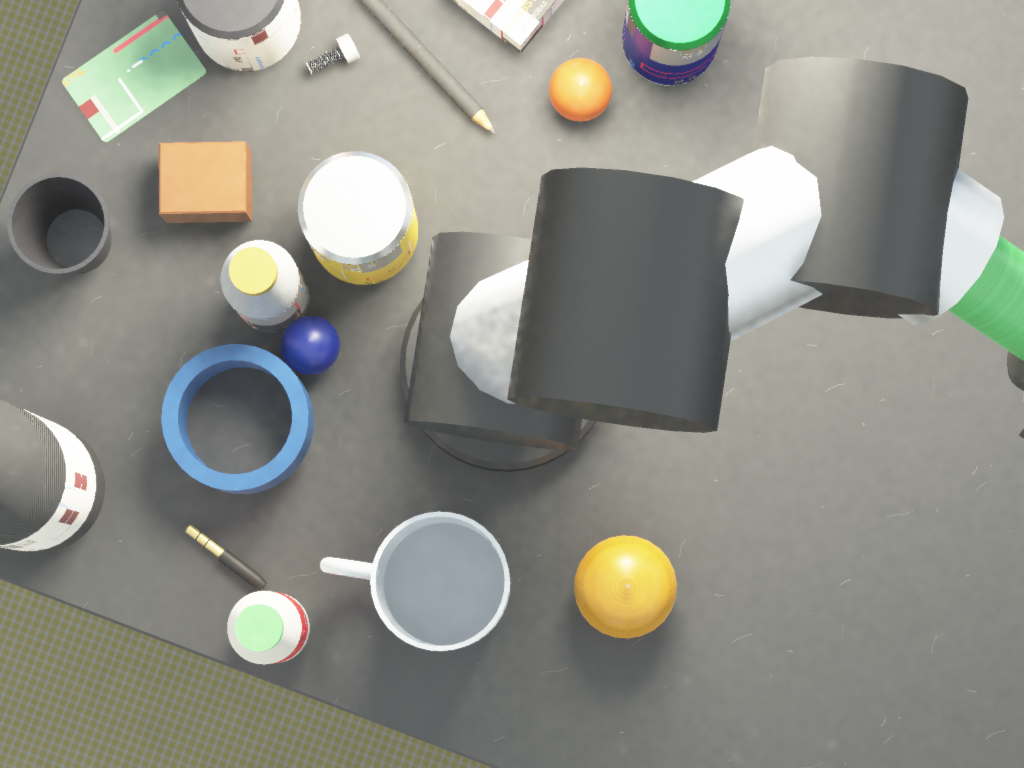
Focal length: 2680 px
Prompt: Looking at this photo, what's the depth of the cup @ column 60, row 224 (meters)?
Response: 1.83

Prompt: How far is the plug @ column 228, row 559 from me, looking through this camera (meters)?
Response: 1.81

Prompt: Where along the depth axis is the spot at pixel column 681, row 673, counting from the camera (meters)?
Response: 1.81

Prompt: What's the depth to the spot at pixel column 342, row 467 (meters)?
Response: 1.82

